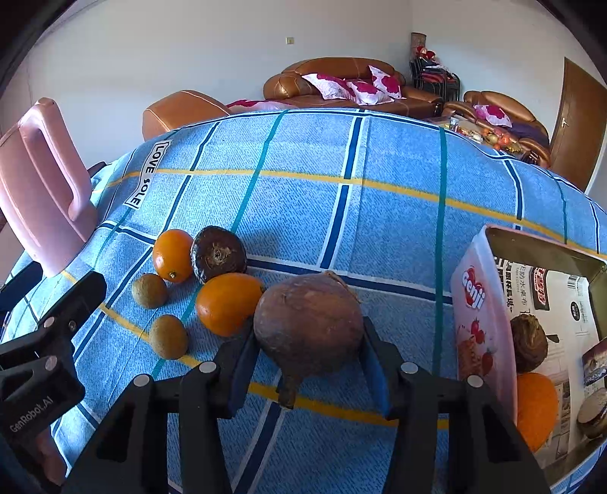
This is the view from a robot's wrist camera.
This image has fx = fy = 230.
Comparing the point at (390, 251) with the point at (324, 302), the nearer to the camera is the point at (324, 302).
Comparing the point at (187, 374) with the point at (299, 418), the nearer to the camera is the point at (187, 374).
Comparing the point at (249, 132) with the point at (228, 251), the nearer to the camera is the point at (228, 251).
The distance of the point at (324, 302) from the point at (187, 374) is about 5.9 centimetres.
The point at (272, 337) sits 8.8 centimetres from the camera.
